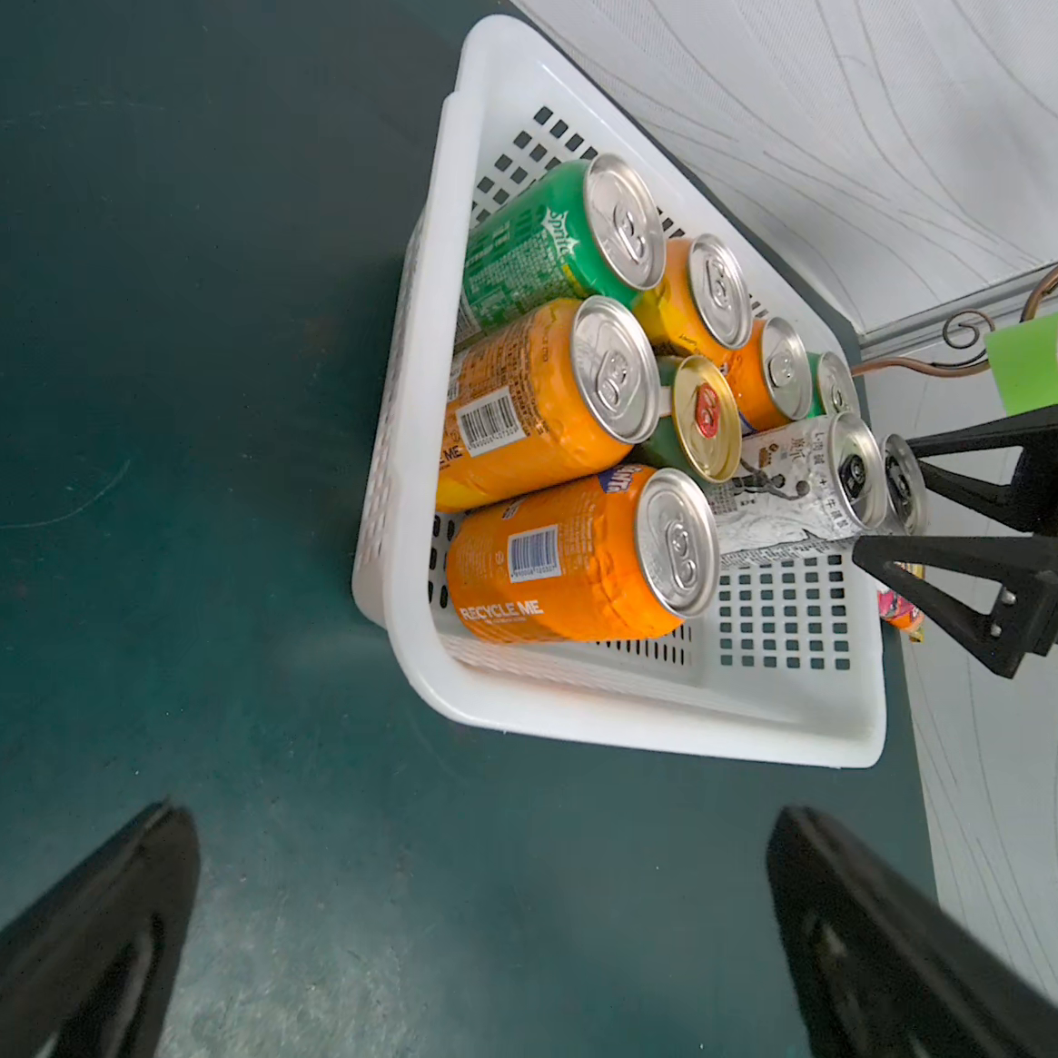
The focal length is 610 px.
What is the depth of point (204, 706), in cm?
22.7
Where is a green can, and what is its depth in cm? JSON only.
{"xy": [576, 239], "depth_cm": 23.6}
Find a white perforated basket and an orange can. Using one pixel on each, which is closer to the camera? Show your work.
White perforated basket: at (763, 682), depth: about 39.2 cm
Orange can: at (588, 561), depth: about 22.5 cm
Comparison: 22.5 < 39.2
Answer: orange can
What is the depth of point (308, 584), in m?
0.26
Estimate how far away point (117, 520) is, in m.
0.22
